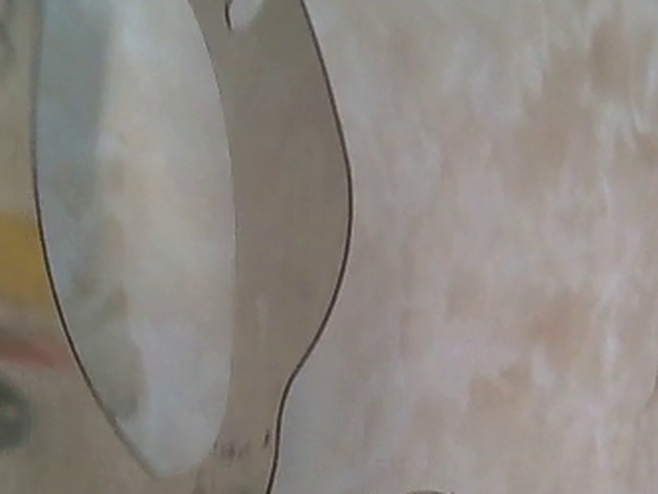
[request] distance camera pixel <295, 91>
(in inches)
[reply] Roughly 10.6in.
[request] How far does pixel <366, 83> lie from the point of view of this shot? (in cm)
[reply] Somewhere near 28.7cm.
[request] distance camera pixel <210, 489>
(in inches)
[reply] I'd estimate 9.8in.
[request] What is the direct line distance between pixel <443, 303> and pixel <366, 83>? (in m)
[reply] It comes to 0.090m.
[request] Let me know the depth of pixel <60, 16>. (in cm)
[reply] 22.5cm, roughly.
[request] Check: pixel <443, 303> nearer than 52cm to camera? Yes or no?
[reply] Yes
